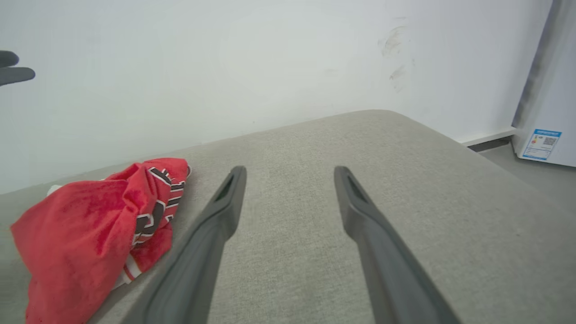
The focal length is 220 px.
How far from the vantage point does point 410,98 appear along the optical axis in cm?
68.3

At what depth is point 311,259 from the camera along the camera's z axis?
20.9 cm

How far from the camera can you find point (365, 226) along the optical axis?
0.076 metres

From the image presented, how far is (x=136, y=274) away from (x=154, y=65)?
1.655 ft

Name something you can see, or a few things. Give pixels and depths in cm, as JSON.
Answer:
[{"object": "garment", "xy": [90, 225], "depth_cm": 18.8}]

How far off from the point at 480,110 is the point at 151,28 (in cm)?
103.4

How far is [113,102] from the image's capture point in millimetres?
556

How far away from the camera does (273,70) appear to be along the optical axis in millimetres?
582

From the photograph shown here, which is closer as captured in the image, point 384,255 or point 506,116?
point 384,255

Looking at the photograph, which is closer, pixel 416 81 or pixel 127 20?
pixel 127 20

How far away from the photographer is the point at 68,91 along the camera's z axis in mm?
527

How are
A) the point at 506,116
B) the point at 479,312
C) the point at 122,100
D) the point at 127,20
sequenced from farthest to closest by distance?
the point at 506,116 > the point at 122,100 > the point at 127,20 > the point at 479,312

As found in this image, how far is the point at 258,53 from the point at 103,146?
50.0 cm

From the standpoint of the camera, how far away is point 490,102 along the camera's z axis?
742mm

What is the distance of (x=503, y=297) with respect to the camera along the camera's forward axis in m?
0.164

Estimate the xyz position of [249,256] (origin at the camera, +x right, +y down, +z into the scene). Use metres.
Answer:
(-0.037, 0.095, 0.219)

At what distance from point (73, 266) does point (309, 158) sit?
0.287 m

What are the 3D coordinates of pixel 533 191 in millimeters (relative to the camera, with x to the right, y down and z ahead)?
(290, 37, 245)
